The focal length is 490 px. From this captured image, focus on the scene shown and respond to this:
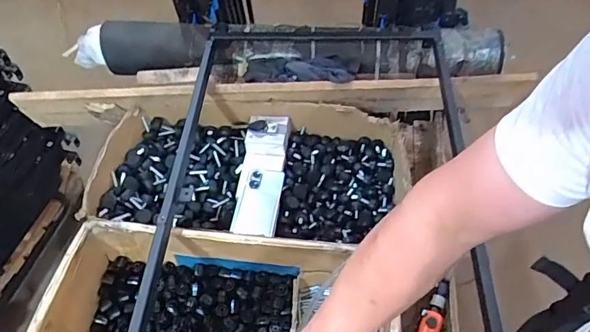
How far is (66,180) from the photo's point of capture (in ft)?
6.083

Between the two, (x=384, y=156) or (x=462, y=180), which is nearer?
(x=462, y=180)

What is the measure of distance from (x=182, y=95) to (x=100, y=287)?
41.3 cm

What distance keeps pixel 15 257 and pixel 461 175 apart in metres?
1.594

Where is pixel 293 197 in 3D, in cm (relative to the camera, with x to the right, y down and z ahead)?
(-0.3, 6.2, 97.3)

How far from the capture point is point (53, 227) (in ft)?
5.700

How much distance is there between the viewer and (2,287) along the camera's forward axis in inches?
61.39

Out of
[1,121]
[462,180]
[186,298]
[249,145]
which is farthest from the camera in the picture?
[1,121]

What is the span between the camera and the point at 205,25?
116.4 cm

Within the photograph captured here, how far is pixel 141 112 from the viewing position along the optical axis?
106.7 centimetres

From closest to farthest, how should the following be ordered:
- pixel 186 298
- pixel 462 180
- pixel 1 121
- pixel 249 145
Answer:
pixel 462 180 → pixel 186 298 → pixel 249 145 → pixel 1 121

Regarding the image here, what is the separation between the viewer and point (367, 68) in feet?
3.477

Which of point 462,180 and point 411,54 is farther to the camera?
point 411,54

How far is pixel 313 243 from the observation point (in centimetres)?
77.3

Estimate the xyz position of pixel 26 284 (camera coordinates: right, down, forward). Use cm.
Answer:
(-93.7, 41.3, 170.3)

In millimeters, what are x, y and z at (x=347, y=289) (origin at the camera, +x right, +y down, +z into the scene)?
(55, 131, 518)

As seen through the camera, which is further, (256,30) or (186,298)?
(256,30)

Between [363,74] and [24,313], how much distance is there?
1411 millimetres

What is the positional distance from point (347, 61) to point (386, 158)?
8.75 inches

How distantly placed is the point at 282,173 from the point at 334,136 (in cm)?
16.1

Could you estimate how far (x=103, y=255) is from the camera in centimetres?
89.4

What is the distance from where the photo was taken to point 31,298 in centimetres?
168.7

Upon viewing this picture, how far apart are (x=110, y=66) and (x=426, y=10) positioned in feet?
2.463
